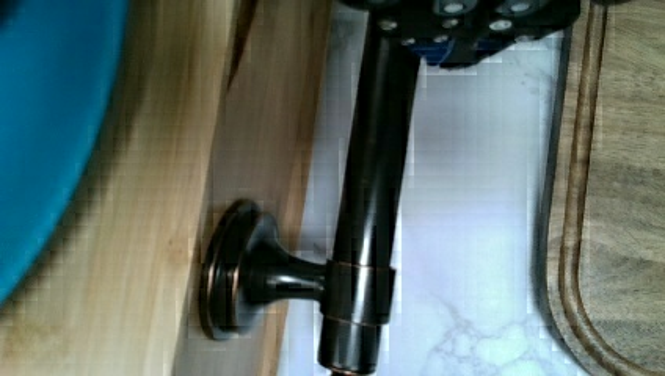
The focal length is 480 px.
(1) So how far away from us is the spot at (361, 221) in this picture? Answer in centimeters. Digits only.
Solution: 16.8
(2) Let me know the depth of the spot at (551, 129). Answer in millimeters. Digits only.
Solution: 250
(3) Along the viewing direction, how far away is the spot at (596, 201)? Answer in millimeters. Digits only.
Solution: 229
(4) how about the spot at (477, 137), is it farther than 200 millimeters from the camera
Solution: yes
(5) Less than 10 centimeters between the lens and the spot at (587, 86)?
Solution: no
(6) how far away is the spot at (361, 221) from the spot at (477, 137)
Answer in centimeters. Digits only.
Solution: 11.4
